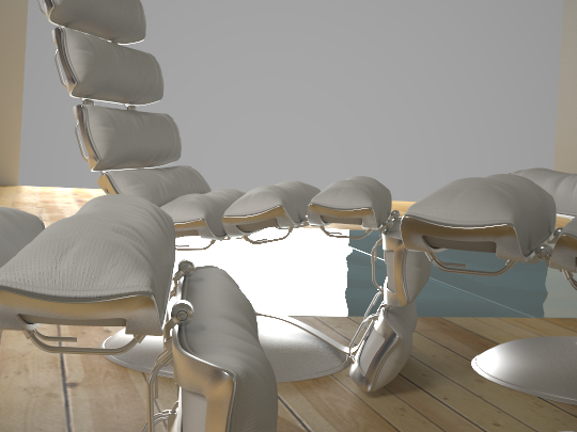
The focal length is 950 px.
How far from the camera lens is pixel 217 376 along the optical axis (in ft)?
2.33

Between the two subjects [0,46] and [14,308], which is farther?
[0,46]

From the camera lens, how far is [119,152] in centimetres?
190

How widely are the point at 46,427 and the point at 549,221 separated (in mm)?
836

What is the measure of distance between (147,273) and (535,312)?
90.9 inches

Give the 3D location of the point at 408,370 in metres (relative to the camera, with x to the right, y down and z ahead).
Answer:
(0.25, 0.32, 2.02)

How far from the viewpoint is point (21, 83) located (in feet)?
23.4

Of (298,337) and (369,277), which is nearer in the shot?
(298,337)

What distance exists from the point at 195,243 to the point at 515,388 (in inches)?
91.9

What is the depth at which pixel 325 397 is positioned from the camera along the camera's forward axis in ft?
5.84

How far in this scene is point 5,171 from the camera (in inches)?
282

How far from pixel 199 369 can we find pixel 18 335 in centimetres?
151

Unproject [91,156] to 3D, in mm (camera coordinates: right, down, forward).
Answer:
(-386, -117, 1842)

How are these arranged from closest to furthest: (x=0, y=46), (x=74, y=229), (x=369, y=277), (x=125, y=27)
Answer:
1. (x=74, y=229)
2. (x=125, y=27)
3. (x=369, y=277)
4. (x=0, y=46)

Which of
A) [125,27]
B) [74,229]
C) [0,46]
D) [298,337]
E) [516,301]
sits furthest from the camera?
[0,46]

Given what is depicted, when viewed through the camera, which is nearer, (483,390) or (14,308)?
(14,308)

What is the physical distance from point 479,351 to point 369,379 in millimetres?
562

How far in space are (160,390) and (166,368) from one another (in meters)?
0.12

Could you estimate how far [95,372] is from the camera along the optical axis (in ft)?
6.08

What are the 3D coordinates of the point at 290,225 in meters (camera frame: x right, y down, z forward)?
(0.00, 0.02, 1.84)

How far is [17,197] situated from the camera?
237 inches

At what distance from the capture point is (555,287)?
11.1ft

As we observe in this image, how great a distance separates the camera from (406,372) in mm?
2006
